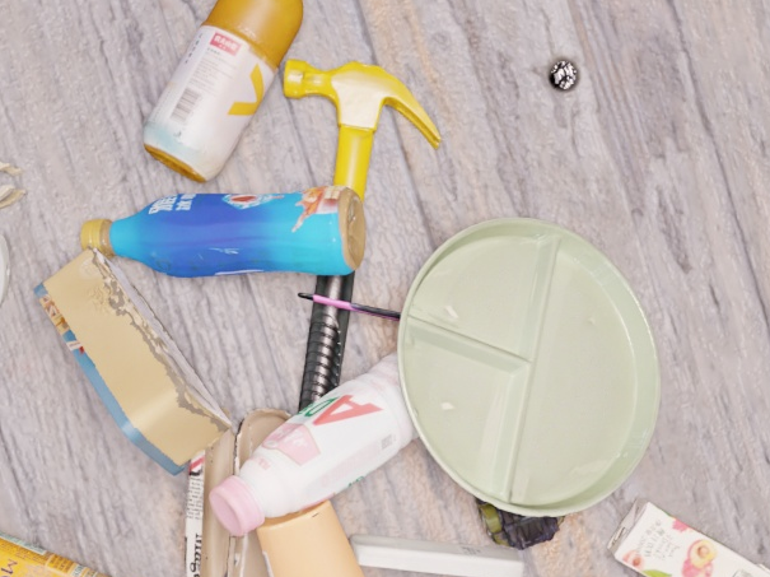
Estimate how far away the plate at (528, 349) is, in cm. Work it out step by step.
Endpoints: (530, 219), (530, 517)
Actual size ≈ 22.6 cm
Size in pixels = 517 - 219 = 298 px
Focal length ≈ 1170 px
Depth = focal length · actual size / size in pixels = 1170 · 22.6 / 298 = 88.7 cm
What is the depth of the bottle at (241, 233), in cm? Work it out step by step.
Endpoints: (81, 235), (366, 231)
Actual size ≈ 21.5 cm
Size in pixels = √((366 - 81)² + (235 - 231)²) = 285 px
Depth = focal length · actual size / size in pixels = 1170 · 21.5 / 285 = 88.3 cm
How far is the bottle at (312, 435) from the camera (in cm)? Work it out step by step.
Endpoints: (216, 517), (403, 397)
Actual size ≈ 16.5 cm
Size in pixels = √((403 - 216)² + (517 - 397)²) = 222 px
Depth = focal length · actual size / size in pixels = 1170 · 16.5 / 222 = 87.0 cm
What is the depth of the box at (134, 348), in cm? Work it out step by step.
Endpoints: (62, 266), (197, 454)
Actual size ≈ 16.9 cm
Size in pixels = √((197 - 62)² + (454 - 266)²) = 231 px
Depth = focal length · actual size / size in pixels = 1170 · 16.9 / 231 = 85.6 cm
